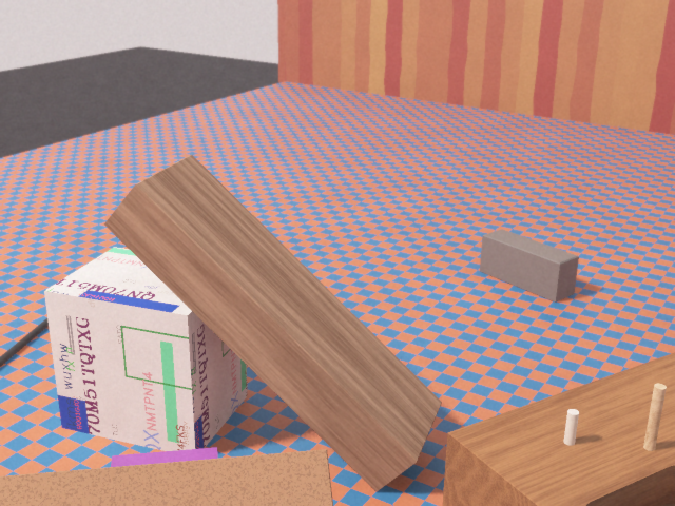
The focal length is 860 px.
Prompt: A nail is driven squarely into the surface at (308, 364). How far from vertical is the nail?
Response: Approximately 89°

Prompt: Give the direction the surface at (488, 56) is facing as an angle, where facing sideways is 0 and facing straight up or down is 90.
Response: Approximately 0°

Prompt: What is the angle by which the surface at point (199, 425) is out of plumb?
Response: Approximately 0°

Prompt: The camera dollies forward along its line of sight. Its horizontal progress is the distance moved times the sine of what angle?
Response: Approximately 68°

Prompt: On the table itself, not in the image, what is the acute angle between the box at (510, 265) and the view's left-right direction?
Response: Approximately 50°

